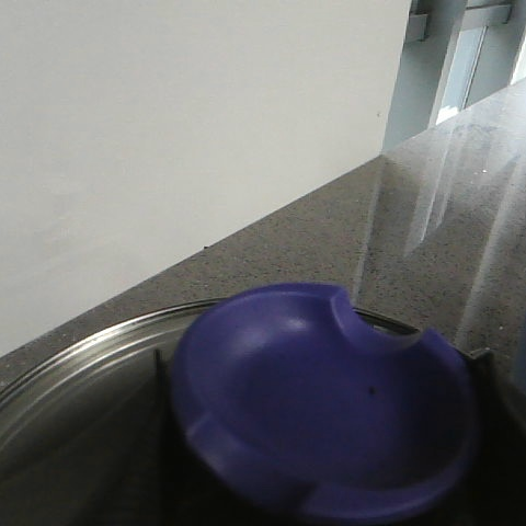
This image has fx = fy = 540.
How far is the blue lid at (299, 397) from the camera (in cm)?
10.5
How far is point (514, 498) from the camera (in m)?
0.09
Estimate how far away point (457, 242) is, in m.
0.58
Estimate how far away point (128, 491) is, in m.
0.07
